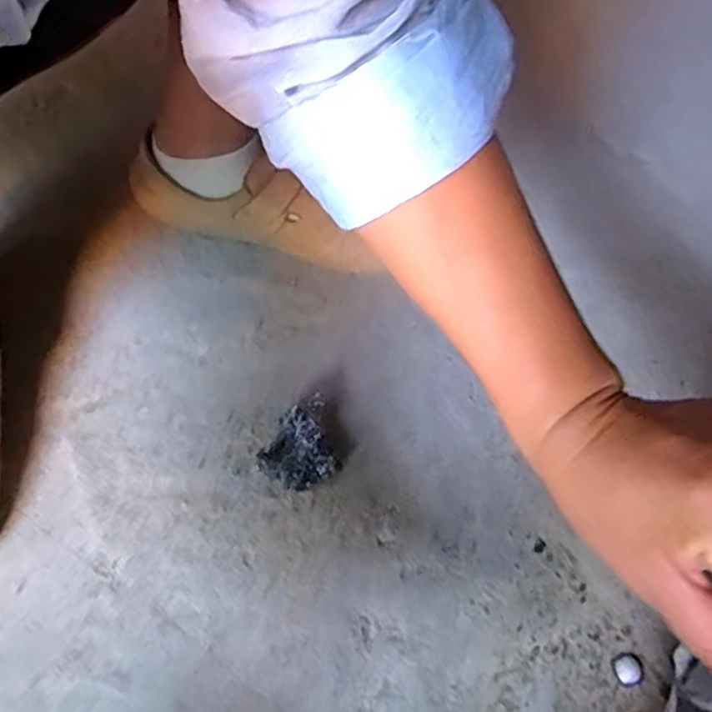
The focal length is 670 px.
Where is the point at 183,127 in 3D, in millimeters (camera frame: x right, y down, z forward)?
(-125, -165, 482)

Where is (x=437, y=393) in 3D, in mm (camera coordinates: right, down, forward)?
(63, 29, 516)

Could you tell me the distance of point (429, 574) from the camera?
1.495 ft

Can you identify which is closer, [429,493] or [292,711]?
[292,711]

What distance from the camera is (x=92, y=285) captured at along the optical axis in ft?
1.80

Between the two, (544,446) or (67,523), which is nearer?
(544,446)

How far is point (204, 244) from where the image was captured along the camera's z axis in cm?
57.4

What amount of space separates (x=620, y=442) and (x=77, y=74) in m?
0.61

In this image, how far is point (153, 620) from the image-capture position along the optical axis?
0.43 metres

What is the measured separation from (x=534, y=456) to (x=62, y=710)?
327 mm

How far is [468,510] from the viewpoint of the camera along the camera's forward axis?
47.8 centimetres

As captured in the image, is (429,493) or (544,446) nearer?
(544,446)

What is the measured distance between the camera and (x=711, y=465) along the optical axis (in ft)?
0.76

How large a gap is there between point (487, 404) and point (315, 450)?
0.461ft

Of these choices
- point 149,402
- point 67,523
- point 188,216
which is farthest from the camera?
point 188,216

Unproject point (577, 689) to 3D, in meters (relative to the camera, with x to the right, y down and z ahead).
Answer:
(0.142, 0.214, 0.426)

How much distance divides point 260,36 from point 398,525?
33.2cm

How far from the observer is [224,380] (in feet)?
1.71

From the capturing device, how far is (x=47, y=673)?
41.1cm

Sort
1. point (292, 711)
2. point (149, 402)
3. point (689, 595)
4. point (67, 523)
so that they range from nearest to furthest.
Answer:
point (689, 595) < point (292, 711) < point (67, 523) < point (149, 402)

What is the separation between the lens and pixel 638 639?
1.445ft

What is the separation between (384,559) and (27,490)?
25.4 centimetres

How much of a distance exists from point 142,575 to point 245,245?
0.28 m
